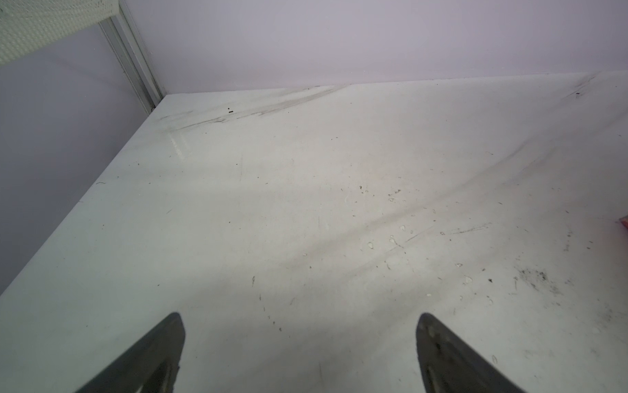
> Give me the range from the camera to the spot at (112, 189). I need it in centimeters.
24.3 centimeters
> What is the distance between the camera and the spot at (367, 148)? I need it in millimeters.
273 millimeters
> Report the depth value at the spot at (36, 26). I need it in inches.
5.0 inches
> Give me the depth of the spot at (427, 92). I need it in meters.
0.353 meters
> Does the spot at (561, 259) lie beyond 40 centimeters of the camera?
No
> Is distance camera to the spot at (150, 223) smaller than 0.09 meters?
No
